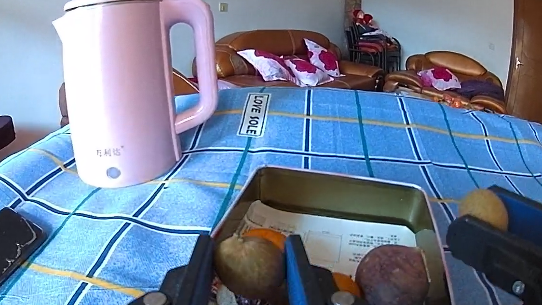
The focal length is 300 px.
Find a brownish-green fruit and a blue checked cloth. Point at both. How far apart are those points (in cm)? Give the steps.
Brownish-green fruit: pixel (250, 265), depth ≈ 10.6 cm
Blue checked cloth: pixel (111, 245), depth ≈ 21.8 cm
Gap in the image plane ≈ 11.6 cm
Depth gap = 21.8 - 10.6 = 11.2 cm
Straight-line distance = sqrt(gap in the image plane^2 + depth gap^2) = sqrt(11.6^2 + 11.2^2) = 16.1 cm
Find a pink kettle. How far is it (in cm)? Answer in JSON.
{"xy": [124, 121], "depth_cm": 29.3}
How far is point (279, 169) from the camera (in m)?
0.256
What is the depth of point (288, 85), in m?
2.178
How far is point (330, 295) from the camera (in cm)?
8.1
